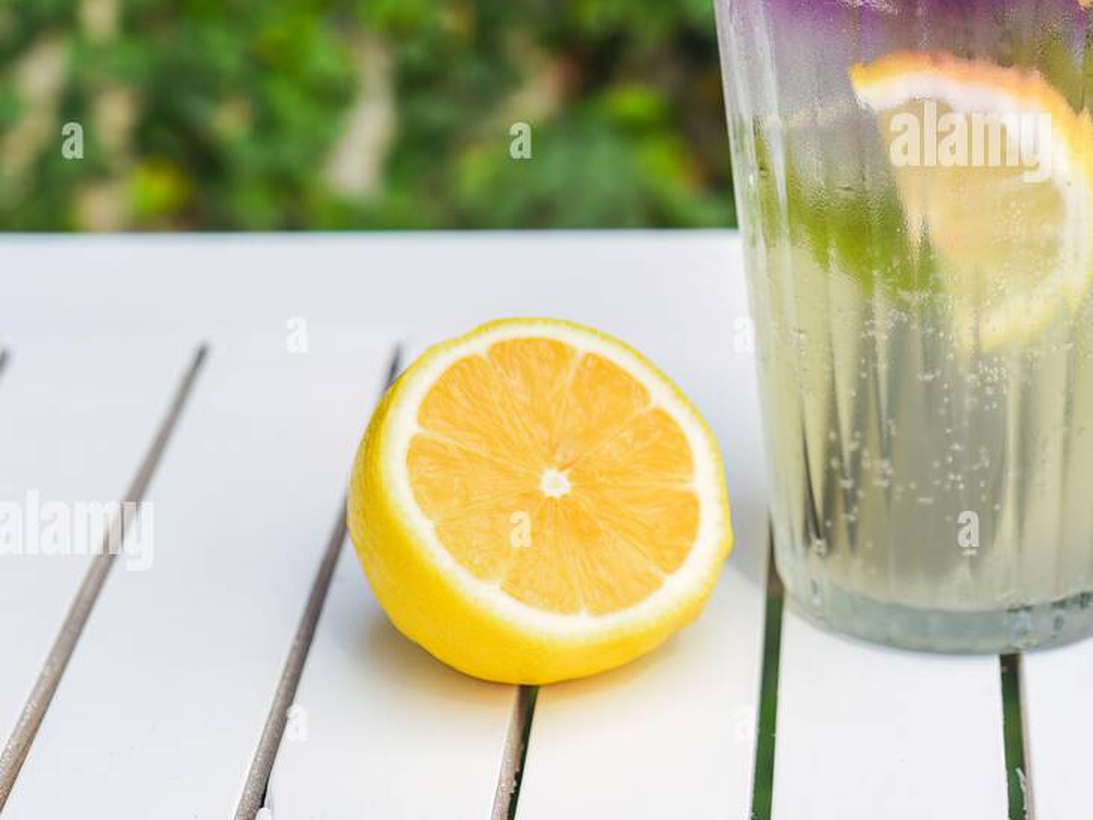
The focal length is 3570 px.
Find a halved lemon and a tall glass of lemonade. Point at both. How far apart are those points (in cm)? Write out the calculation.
Halved lemon: pixel (538, 501), depth ≈ 57.1 cm
Tall glass of lemonade: pixel (972, 211), depth ≈ 56.1 cm
Offset in the image plane ≈ 8.4 cm
Depth offset = 57.1 − 56.1 = 1.0 cm
Distance = √(offset in the image plane² + depth offset²) = √(8.4² + 1.0²) = 8.5 cm
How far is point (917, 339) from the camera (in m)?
0.57
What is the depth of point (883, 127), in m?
0.56
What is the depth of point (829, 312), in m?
0.58
